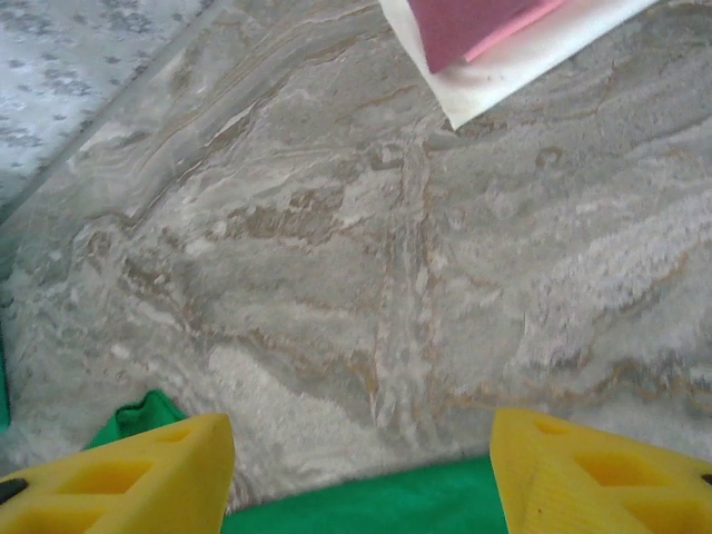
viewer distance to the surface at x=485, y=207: 26 centimetres
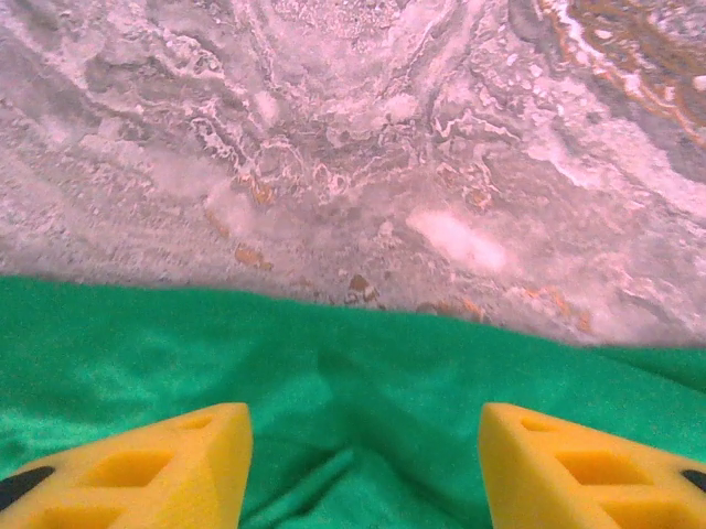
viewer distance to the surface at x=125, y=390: 11 centimetres
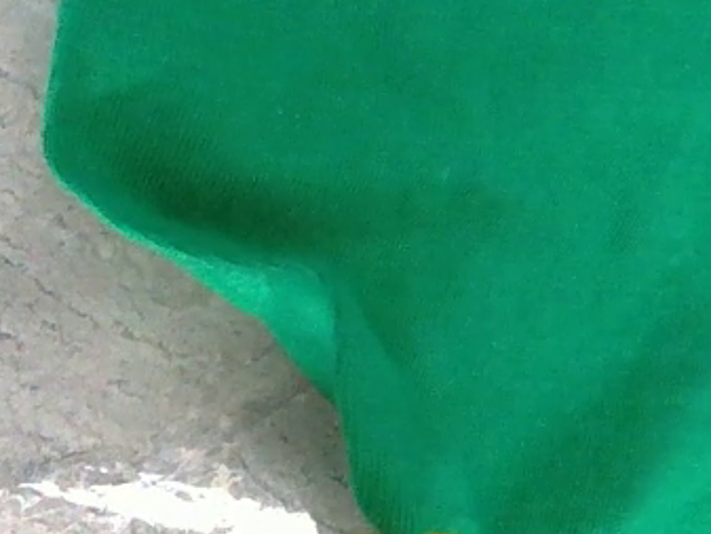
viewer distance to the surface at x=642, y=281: 14 centimetres
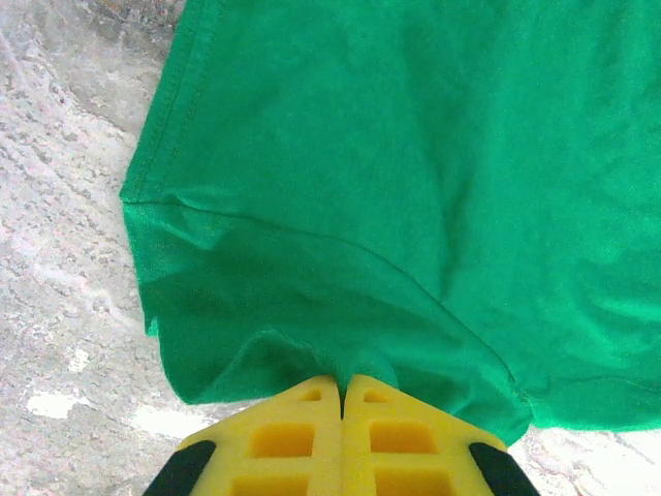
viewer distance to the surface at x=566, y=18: 18 centimetres
